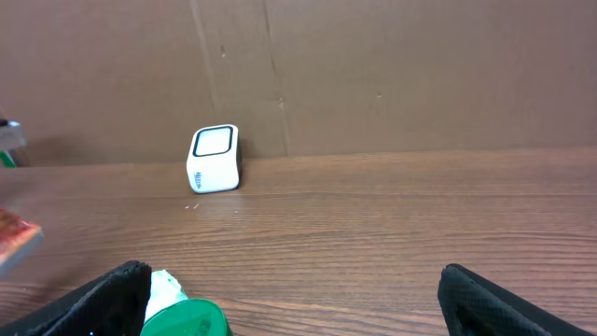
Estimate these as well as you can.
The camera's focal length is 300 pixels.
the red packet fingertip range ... 35.1 centimetres
